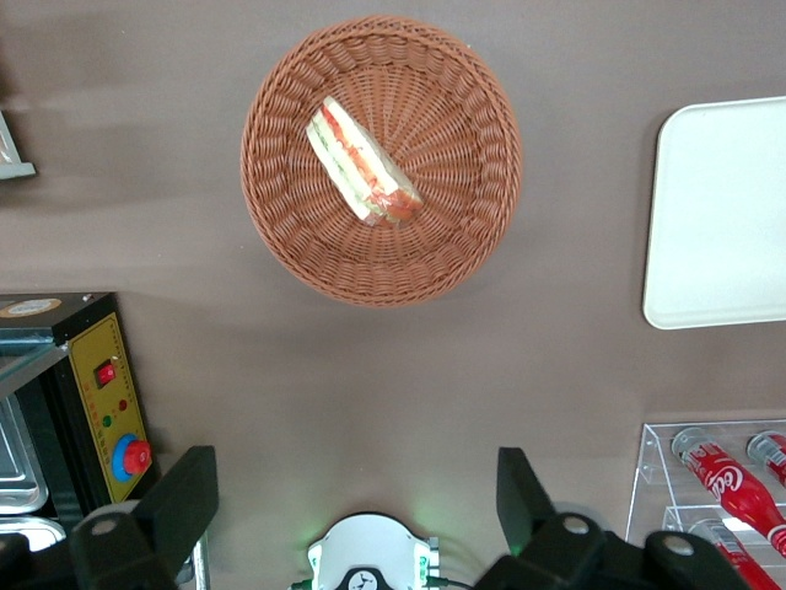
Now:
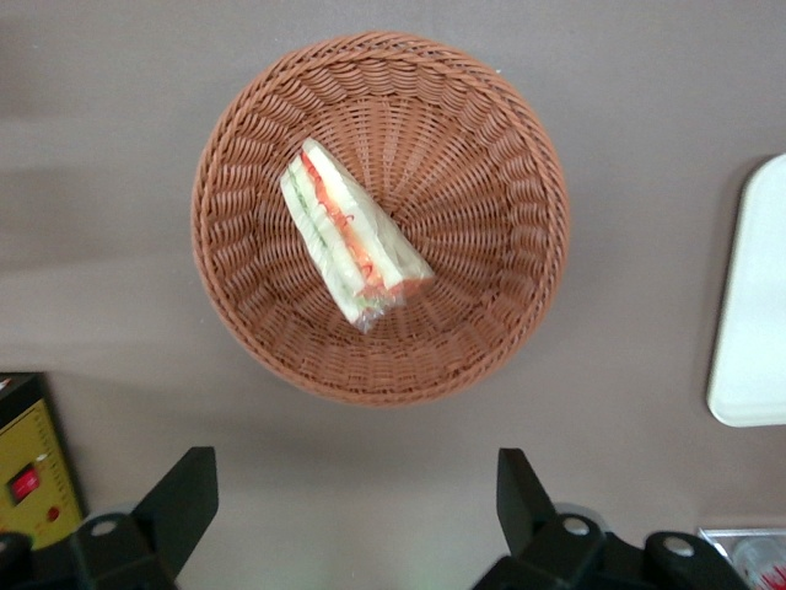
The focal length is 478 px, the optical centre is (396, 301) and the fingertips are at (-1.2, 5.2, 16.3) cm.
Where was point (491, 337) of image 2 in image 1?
[467, 250]
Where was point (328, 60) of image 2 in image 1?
[343, 36]
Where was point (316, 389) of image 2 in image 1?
[332, 292]
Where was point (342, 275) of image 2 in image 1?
[354, 188]
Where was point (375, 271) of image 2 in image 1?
[378, 182]
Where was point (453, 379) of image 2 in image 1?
[438, 283]
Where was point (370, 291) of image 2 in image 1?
[375, 196]
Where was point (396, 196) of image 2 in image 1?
[393, 140]
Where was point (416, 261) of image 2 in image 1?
[409, 185]
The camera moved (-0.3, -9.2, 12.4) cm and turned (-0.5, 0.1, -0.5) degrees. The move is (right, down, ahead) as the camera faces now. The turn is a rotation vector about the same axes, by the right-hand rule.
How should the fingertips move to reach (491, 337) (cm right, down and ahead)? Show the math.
Same point in image 1: (467, 250)
Lens distortion: small
Without the rotation = (467, 250) rotated by (0.5, -0.1, 0.5) degrees = (467, 246)
Disparity in y = 246 - 337 = -91 px
Pixels from centre = 246 - 301 = -55 px
Depth = (focal length · move down - pixels from centre · move ahead) / disparity = (478 · (-9.2) - (-55) · 12.4) / (-91) = (-4397.6 - (-682)) / (-91) = -3715.6 / (-91) = 40.8 cm
Right of the camera = (x - centre x) · depth / focal length = (491 - 396) · 40.8 / 478 = 8.1 cm
Down from the camera = (y - centre y) · depth / focal length = (337 - 301) · 40.8 / 478 = 3.1 cm
Offset = (right, down, depth) - fingertips = (8.1, 3.1, 40.8) - (-1.2, 5.2, 16.3) = (9.3, -2.1, 24.5) cm
Would the fingertips close on that exact spot? no
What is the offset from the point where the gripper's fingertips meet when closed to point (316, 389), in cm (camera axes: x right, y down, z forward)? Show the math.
Same point in image 1: (332, 292)
Lens distortion: small
Without the rotation = (332, 292) rotated by (0.5, -0.1, 0.5) degrees = (331, 287)
Disparity in y = 287 - 389 = -102 px
Pixels from centre = 287 - 301 = -14 px
Depth = (focal length · move down - pixels from centre · move ahead) / disparity = (478 · (-9.2) - (-14) · 12.4) / (-102) = (-4397.6 - (-173.6)) / (-102) = -4224 / (-102) = 41.4 cm
Right of the camera = (x - centre x) · depth / focal length = (316 - 396) · 41.4 / 478 = -6.9 cm
Down from the camera = (y - centre y) · depth / focal length = (389 - 301) · 41.4 / 478 = 7.6 cm
Offset = (right, down, depth) - fingertips = (-6.9, 7.6, 41.4) - (-1.2, 5.2, 16.3) = (-5.7, 2.4, 25.1) cm
Would the fingertips close on that exact spot? no
